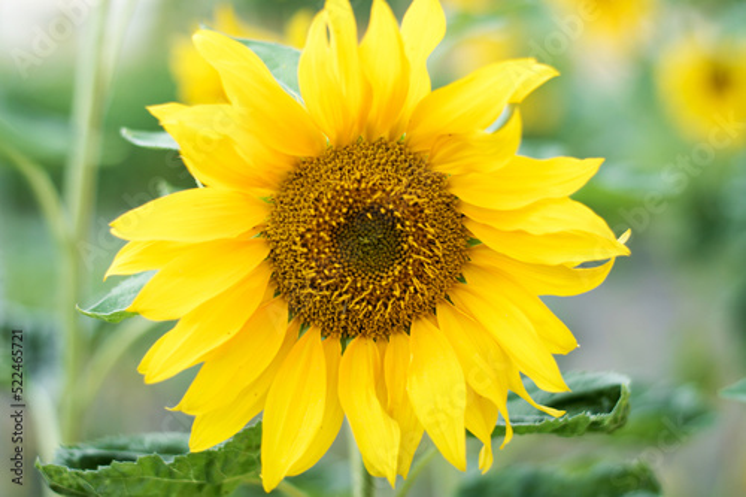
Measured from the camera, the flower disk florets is 37.5 cm away.
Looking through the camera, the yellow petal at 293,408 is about 34.9 cm away.
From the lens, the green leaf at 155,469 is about 35.4 cm away.
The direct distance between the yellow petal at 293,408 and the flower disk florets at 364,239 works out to 6.4 cm.
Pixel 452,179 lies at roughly 36.3 cm from the camera.
